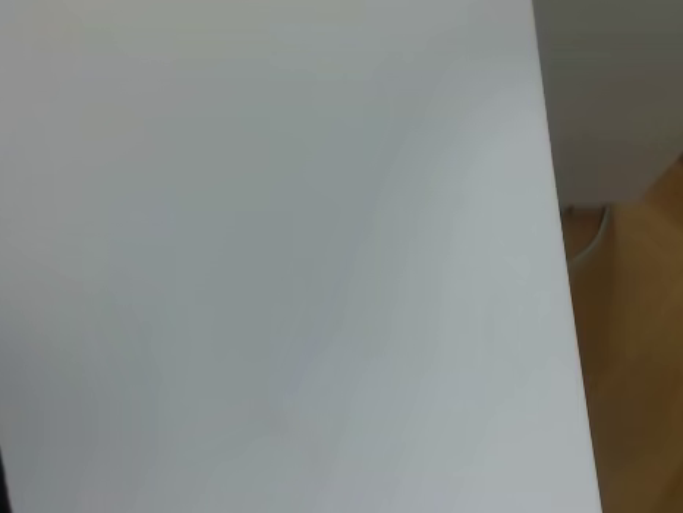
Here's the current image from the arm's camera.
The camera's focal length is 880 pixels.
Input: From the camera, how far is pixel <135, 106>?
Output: About 0.515 m.
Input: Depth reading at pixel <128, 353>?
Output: It's about 0.457 m away.
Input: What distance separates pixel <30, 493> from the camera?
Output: Close to 0.427 m.
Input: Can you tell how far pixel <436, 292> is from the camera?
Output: The depth is 0.483 m.
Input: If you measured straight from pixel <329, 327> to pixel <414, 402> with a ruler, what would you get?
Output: approx 0.060 m
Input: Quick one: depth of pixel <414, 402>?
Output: It's roughly 0.459 m from the lens.
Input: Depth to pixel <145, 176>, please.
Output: It's about 0.498 m away.
